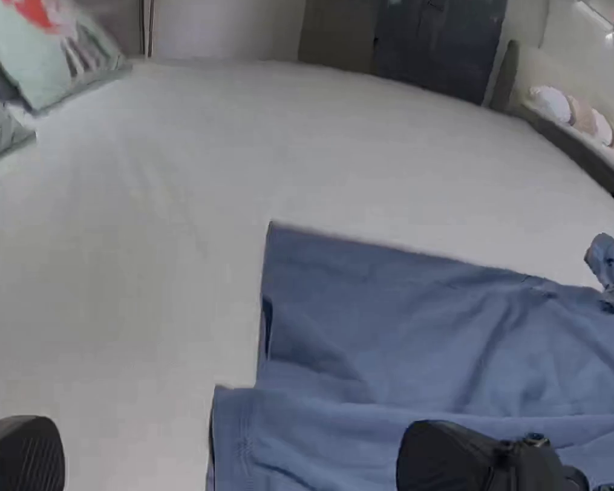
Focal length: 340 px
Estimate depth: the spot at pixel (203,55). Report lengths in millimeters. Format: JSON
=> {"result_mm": 2266}
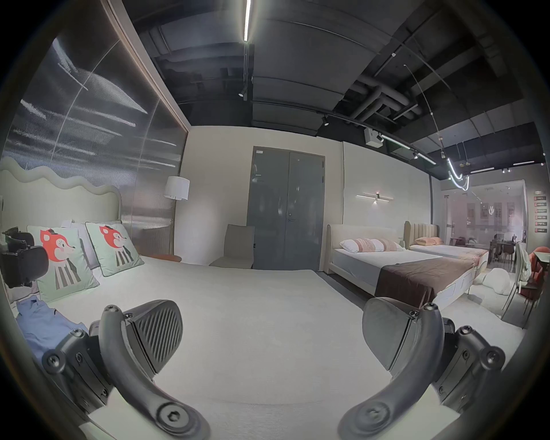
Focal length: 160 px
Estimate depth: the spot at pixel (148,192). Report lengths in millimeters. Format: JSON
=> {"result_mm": 1798}
